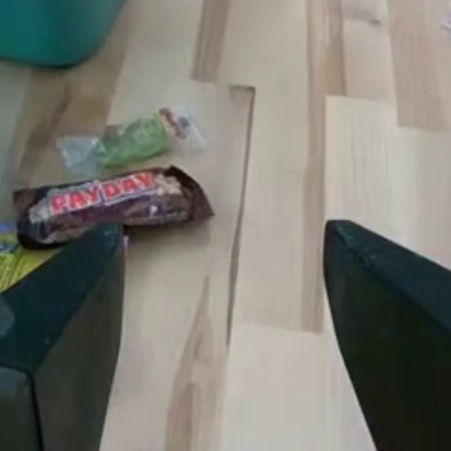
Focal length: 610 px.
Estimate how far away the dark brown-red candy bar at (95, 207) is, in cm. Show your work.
Physical span ≈ 9.5 cm
Opposite edges: (17, 220), (201, 190)
Span in the image = sqrt((201 - 17)^2 + (220 - 190)^2) = 186 px
Distance from the camera = focal length * physical span / span in the image = 610 * 9.5 / 186 = 31.2 cm
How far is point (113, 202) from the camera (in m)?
0.31
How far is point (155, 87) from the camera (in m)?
0.39
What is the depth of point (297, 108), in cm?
37.5
